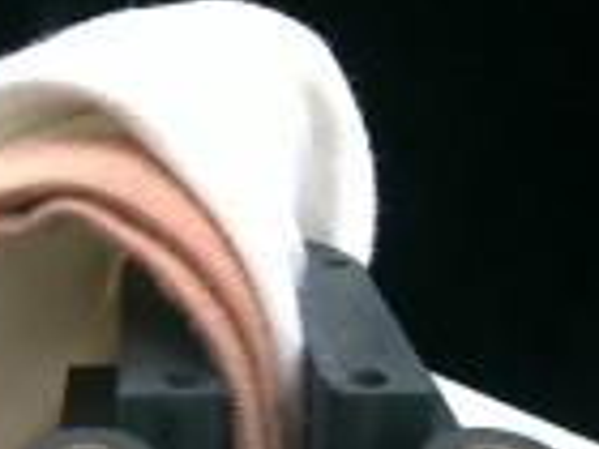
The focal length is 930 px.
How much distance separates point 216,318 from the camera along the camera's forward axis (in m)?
0.086

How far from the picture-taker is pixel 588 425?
1286 mm

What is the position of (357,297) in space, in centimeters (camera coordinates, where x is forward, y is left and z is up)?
(9.9, -0.6, -0.8)

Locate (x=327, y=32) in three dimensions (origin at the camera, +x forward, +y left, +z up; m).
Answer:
(1.315, -0.032, 0.266)

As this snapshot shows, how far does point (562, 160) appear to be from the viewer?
1222 mm

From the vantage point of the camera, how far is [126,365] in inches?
3.27

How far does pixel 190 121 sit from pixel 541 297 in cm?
122.7

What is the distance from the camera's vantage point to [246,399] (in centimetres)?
8.4

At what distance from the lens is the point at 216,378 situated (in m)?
0.083

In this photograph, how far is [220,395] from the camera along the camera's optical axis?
81mm

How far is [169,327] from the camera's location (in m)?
0.091

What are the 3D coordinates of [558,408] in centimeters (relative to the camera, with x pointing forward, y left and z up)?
(129.8, -33.7, -24.7)

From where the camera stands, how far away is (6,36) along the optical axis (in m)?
1.442
